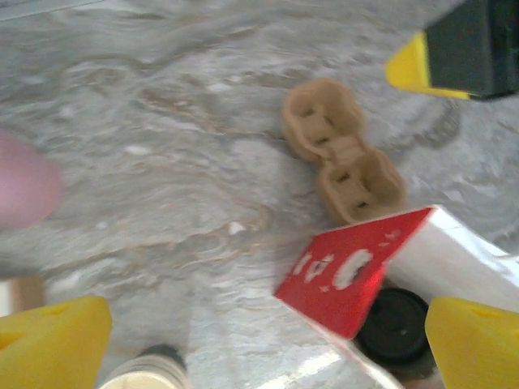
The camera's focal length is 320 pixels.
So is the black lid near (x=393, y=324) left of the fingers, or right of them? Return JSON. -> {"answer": "right"}
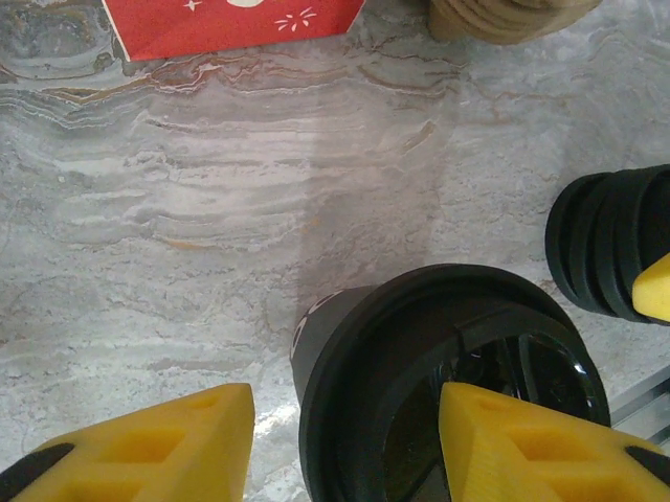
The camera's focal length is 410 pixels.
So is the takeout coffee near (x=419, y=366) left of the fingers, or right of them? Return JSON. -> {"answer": "right"}
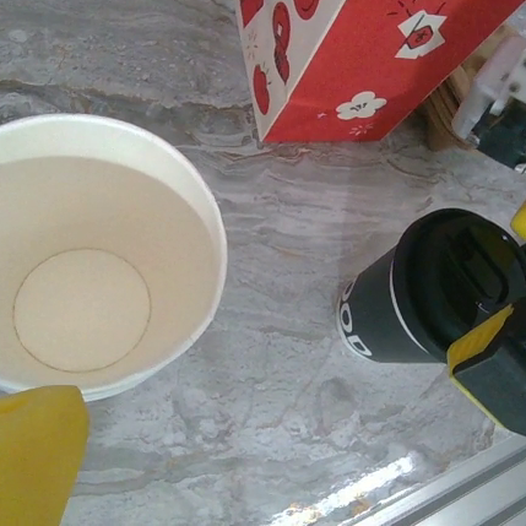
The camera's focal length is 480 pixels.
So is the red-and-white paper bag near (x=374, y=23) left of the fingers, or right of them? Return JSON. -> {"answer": "right"}
